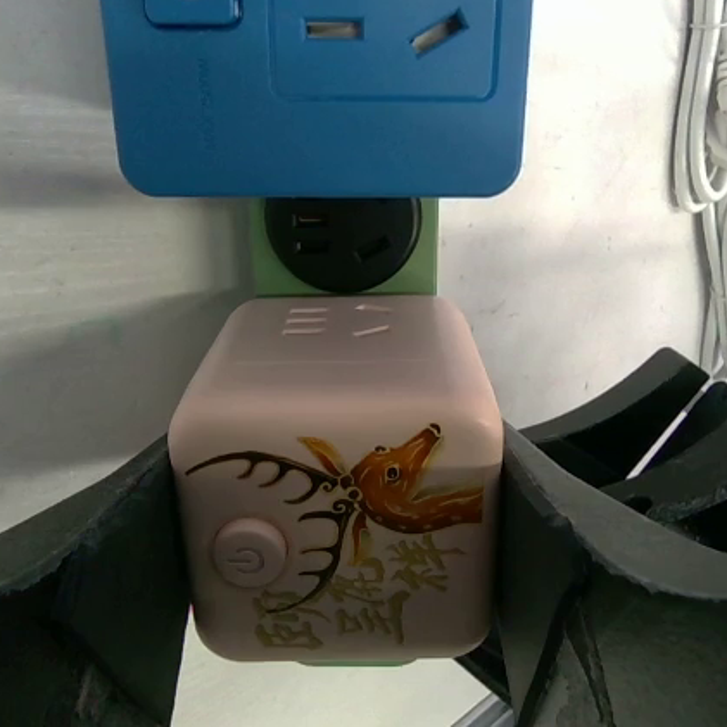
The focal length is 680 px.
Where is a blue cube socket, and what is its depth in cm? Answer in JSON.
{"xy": [308, 45], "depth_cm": 10.4}
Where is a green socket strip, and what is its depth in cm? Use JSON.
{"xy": [273, 277], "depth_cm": 16.0}
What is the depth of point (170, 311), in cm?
17.3
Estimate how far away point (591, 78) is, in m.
0.287
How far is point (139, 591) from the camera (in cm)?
10.1
